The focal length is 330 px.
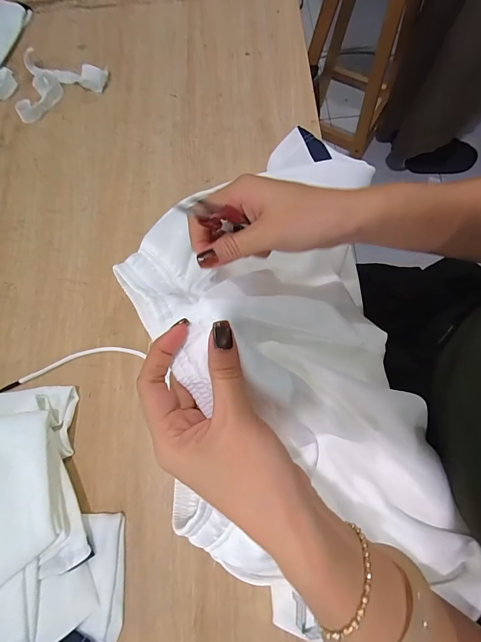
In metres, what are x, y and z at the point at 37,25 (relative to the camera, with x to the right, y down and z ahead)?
(-0.319, -0.463, 0.510)

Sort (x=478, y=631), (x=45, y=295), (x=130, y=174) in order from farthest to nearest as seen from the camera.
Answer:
(x=130, y=174), (x=45, y=295), (x=478, y=631)

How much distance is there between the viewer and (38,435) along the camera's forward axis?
1.072 ft

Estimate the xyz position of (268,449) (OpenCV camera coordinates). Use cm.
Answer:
(1.5, 6.9, 17.4)

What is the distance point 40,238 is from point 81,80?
0.24 metres

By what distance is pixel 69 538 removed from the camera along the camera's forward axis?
30.8cm

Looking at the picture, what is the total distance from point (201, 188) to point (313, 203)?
0.853ft

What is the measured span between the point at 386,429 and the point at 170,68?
55.9cm

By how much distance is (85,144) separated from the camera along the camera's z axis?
1.509ft

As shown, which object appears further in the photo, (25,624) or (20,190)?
(20,190)

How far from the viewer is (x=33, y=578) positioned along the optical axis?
0.967 ft

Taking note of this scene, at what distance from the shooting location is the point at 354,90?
1.30m

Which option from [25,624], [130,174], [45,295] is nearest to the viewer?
[25,624]

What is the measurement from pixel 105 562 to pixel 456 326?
16.45 inches

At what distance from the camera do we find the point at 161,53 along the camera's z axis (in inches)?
19.32

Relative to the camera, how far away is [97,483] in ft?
1.12

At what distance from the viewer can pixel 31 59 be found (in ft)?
1.57

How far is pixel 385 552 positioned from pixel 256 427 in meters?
0.13

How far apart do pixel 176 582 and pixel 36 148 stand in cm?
56.6

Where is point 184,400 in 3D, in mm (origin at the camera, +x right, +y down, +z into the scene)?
(-37, 52, 214)

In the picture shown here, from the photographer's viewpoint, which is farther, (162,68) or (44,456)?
(162,68)

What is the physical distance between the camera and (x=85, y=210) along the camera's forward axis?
433 millimetres
